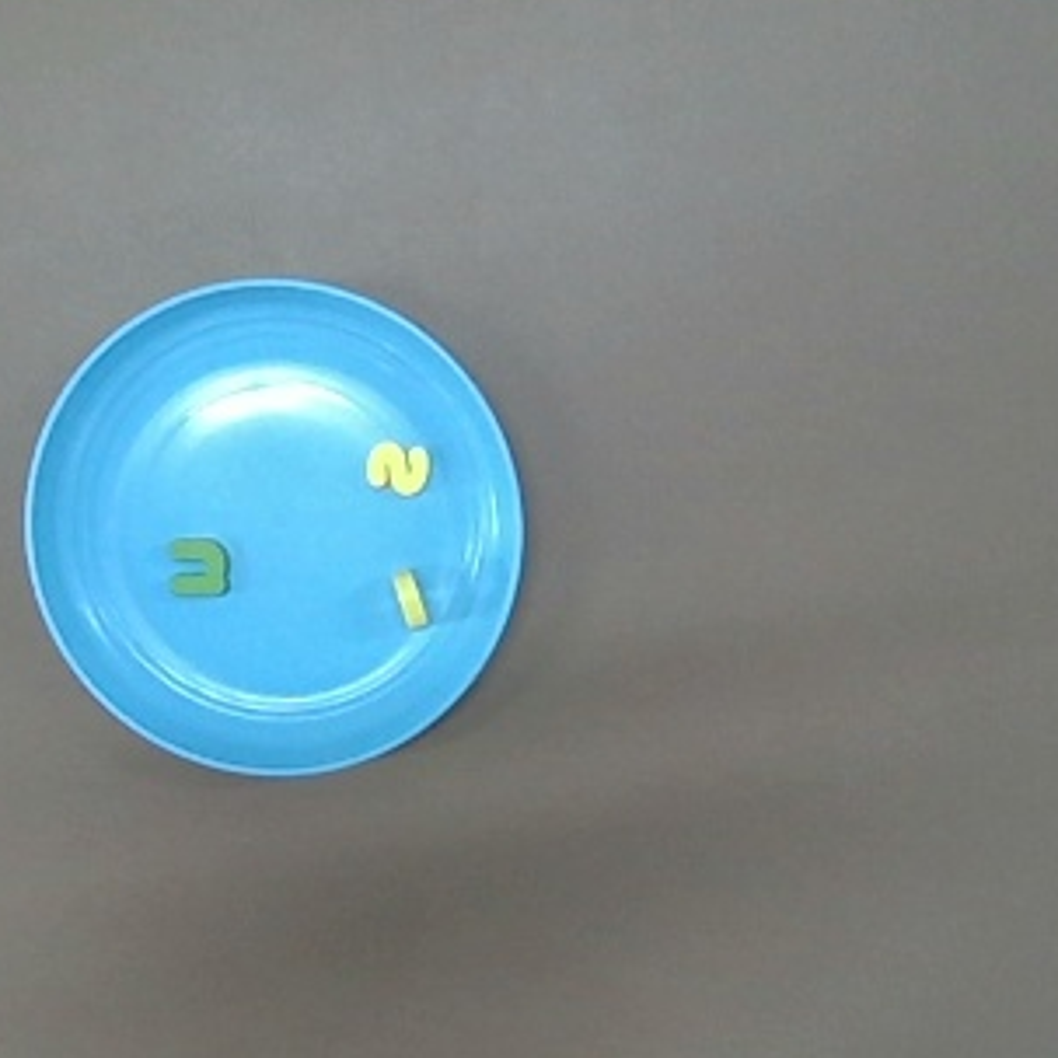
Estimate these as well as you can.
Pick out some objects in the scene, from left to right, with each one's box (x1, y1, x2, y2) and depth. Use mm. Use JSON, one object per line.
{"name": "blue plate", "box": [24, 279, 524, 775], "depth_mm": 554}
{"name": "yellow letter", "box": [367, 440, 429, 499], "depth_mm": 545}

